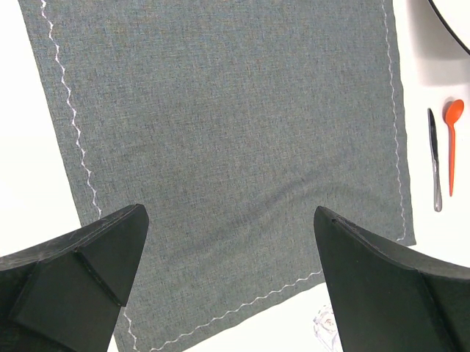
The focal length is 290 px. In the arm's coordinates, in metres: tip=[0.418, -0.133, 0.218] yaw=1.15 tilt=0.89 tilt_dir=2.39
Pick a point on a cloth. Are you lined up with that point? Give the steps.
Cloth: pixel (233, 116)
Where the gripper would land, going straight down: (171, 182)
Offset right in the image ~ 0.078 m
Offset up in the image ~ 0.082 m
Image right, in the arm's axes = (cos(yaw), sin(yaw)) = (cos(1.15), sin(1.15)) = (0.408, 0.913)
Image up, in the arm's axes = (-sin(yaw), cos(yaw)) = (-0.913, 0.408)
Move = offset right * image right + offset up * image up = 0.078 * (0.408, 0.913) + 0.082 * (-0.913, 0.408) = (-0.043, 0.105) m
Target = tip + move = (0.418, -0.133) + (-0.043, 0.105) = (0.375, -0.028) m
Distance to move = sqrt((-0.043)**2 + 0.105**2) = 0.113 m
Lined up (within 0.02 m)? 0.113 >= 0.02, so no
